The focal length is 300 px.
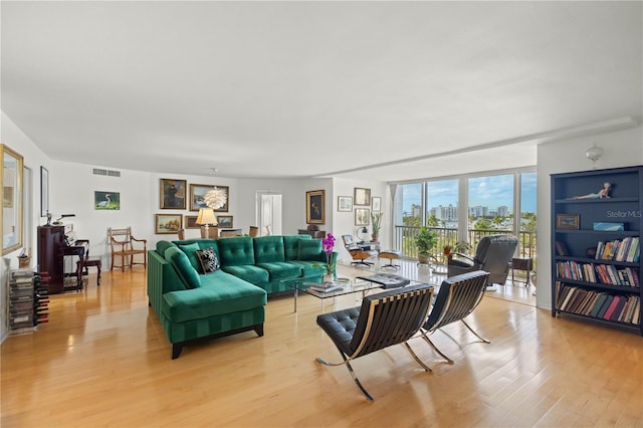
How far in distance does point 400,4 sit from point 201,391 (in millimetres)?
2853

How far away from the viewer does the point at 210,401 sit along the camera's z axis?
2.20 meters

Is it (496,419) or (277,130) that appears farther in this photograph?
(277,130)

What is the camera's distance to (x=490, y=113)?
3141 mm

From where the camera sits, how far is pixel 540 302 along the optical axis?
4355 millimetres

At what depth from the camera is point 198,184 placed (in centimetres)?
847

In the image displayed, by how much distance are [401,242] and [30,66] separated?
28.4ft

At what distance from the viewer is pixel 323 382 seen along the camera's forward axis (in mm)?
2451

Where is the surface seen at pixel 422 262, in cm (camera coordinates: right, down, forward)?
(240, 116, 725)

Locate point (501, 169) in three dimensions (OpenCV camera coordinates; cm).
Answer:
(393, -97, 664)

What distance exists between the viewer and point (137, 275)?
6.41 meters

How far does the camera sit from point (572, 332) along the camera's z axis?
350 centimetres

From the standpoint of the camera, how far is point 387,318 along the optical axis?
2.30 meters

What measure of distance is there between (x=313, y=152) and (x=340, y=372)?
3519 millimetres

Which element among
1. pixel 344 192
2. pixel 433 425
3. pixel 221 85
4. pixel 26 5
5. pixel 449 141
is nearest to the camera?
pixel 26 5

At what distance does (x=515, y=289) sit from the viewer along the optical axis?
5.41 meters

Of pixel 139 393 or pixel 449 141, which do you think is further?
pixel 449 141

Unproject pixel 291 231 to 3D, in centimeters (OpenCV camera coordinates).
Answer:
(-91, 54, 938)

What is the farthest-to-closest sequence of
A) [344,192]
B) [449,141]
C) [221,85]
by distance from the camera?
[344,192]
[449,141]
[221,85]

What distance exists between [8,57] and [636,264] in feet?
19.7

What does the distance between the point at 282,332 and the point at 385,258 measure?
4.86 meters

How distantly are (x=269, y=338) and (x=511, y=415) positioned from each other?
7.33 ft
